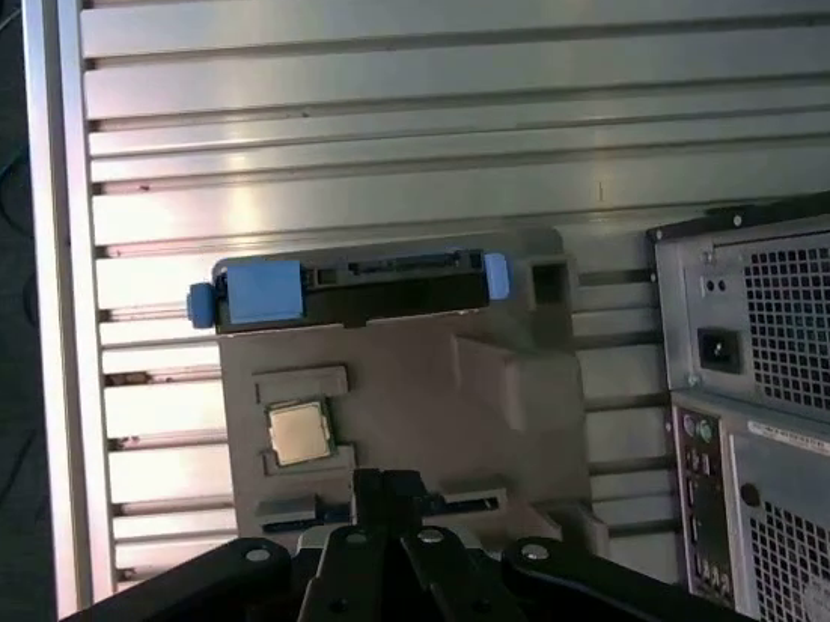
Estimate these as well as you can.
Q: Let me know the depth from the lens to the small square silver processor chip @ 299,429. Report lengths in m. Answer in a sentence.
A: The distance between the lens and the small square silver processor chip @ 299,429 is 0.349 m.
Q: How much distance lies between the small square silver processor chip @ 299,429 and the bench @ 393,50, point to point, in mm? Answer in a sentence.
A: The distance from the small square silver processor chip @ 299,429 to the bench @ 393,50 is 243 mm.
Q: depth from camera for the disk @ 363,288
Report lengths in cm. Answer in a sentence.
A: The depth of the disk @ 363,288 is 21.9 cm.
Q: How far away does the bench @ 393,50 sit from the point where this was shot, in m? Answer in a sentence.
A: From the viewpoint of this photo, the bench @ 393,50 is 0.381 m away.
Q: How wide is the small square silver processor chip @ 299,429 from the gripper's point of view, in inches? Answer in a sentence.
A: For the small square silver processor chip @ 299,429, the width is 1.4 in.
